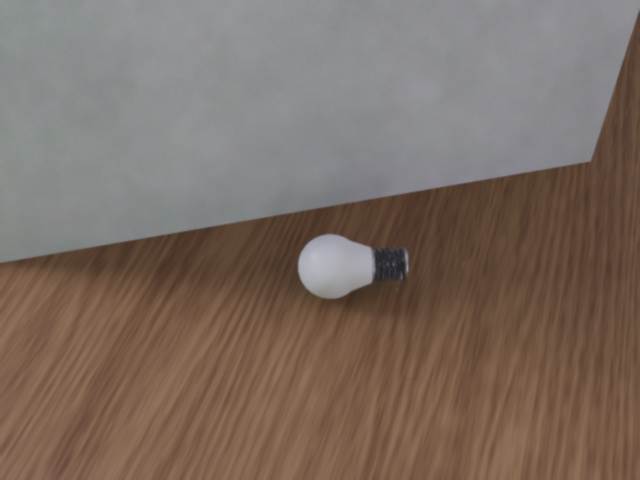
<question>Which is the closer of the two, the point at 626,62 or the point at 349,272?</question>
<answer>the point at 349,272</answer>
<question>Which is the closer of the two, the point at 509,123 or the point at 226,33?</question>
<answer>the point at 226,33</answer>
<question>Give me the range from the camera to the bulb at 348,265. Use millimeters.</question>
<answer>~293mm</answer>
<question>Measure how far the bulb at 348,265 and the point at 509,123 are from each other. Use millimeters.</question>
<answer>~87mm</answer>
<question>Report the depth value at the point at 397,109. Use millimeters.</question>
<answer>~312mm</answer>
